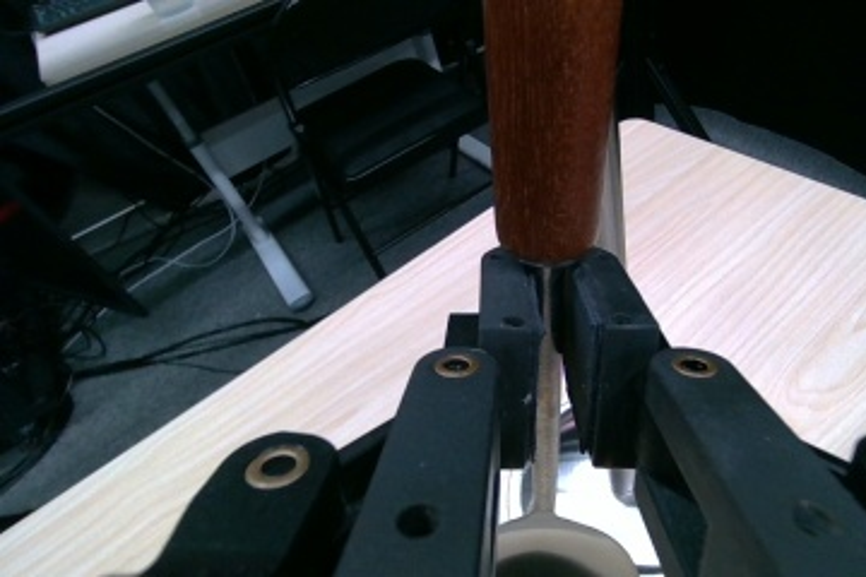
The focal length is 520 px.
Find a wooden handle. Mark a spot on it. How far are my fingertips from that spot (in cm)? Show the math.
Where the fingertips would meet: pixel (556, 297), depth ≈ 11.2 cm
Wooden handle: pixel (552, 119), depth ≈ 8.2 cm
Ahead = object depth - fingertip depth = 8.2 - 11.2 = -3.0 cm
Right of the fingertips ≈ -0.3 cm
Down from the fingertips ≈ -2.9 cm
Distance = √(ahead² + right² + down²) = √((-3.0)² + (-0.3)² + (-2.9)²) = 4.2 cm
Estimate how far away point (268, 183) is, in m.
1.930
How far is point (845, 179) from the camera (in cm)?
123.1
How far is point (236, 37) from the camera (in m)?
0.907
